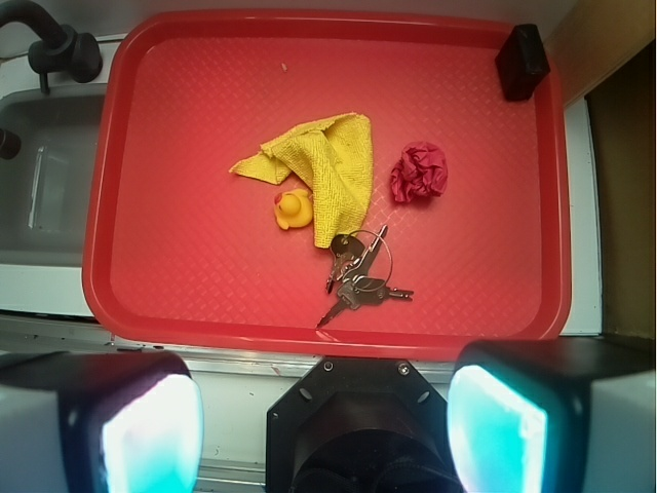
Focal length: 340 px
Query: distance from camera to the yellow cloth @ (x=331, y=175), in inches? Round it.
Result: About 10 in
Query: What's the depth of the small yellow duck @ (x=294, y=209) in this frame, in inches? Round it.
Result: About 11 in
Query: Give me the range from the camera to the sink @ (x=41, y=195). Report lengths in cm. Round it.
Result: About 31 cm
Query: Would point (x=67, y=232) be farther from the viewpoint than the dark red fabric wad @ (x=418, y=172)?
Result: Yes
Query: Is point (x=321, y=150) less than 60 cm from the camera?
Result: Yes
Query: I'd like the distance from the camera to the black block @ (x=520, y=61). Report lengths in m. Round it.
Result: About 0.27 m
